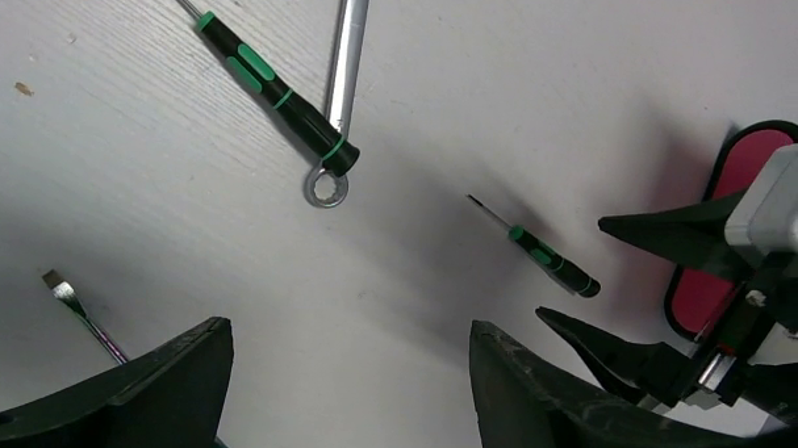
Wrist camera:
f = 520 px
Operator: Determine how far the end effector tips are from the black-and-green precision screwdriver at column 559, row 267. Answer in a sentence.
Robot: The straight-line distance between the gripper tips and the black-and-green precision screwdriver at column 559, row 267 is 27.5 centimeters.
